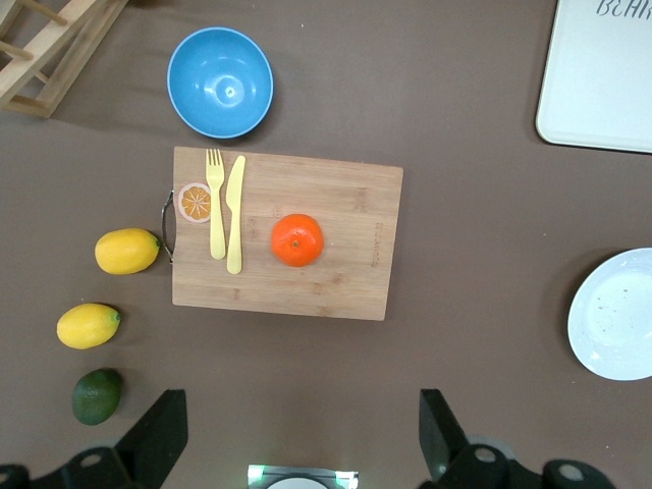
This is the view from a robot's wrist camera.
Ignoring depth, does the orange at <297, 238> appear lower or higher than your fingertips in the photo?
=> higher
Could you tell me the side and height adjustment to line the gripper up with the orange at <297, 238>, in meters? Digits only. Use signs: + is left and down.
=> 0.033, -0.043
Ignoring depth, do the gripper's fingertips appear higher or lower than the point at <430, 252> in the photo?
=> lower
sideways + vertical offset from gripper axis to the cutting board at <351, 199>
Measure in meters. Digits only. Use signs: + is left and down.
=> -0.043, -0.098
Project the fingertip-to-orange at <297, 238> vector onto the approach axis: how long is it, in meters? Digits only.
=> 0.374
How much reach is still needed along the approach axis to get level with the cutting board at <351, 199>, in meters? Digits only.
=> 0.430
